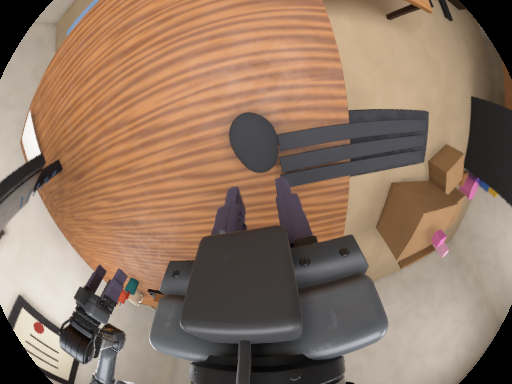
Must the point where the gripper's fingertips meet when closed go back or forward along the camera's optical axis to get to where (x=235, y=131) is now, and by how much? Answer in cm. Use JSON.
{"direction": "forward", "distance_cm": 12.5}

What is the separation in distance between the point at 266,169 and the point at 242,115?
0.117 metres

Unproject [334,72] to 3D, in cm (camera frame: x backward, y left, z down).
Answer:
(-24.5, -15.3, -23.2)

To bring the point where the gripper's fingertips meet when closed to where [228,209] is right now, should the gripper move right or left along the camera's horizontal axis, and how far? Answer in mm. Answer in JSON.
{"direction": "left", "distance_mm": 24}

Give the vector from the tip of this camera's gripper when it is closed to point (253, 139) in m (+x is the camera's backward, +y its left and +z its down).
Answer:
(-0.133, 0.008, -0.096)

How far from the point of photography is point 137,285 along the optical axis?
27.63 inches

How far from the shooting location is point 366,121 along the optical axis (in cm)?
28.9

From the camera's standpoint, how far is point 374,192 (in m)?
1.261

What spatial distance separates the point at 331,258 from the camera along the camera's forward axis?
6.1 centimetres

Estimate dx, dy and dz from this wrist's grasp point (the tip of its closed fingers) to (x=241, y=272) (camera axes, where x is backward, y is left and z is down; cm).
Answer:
(11.6, 0.7, 1.9)

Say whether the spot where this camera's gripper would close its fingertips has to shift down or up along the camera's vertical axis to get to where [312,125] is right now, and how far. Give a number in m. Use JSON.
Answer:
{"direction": "up", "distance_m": 0.135}

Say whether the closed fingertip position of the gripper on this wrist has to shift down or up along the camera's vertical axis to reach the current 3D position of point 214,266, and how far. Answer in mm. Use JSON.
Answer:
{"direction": "down", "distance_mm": 20}

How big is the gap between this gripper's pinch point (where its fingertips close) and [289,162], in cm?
20.2

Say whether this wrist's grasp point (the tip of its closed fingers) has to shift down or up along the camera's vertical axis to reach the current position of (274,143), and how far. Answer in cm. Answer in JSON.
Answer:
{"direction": "up", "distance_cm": 9.4}

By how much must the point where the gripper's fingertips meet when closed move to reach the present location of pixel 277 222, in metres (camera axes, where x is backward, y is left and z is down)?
(-0.276, -0.053, 0.077)

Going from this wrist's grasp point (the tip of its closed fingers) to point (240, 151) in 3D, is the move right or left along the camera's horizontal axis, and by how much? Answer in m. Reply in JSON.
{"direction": "left", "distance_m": 0.032}

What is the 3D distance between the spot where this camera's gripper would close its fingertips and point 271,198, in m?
0.241

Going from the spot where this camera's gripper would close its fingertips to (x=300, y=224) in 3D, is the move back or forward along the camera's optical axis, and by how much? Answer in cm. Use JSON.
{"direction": "back", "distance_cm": 6.4}

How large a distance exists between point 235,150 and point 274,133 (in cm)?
8.0

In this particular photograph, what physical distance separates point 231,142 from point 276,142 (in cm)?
8.5
